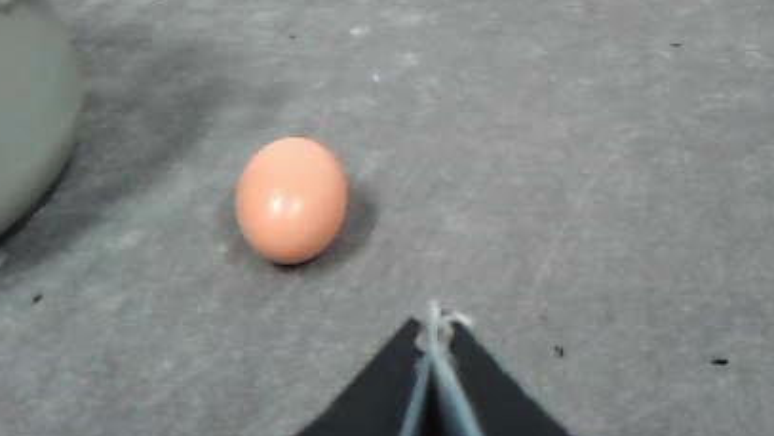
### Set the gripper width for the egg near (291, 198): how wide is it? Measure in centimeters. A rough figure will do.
4

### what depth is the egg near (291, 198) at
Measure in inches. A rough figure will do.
12

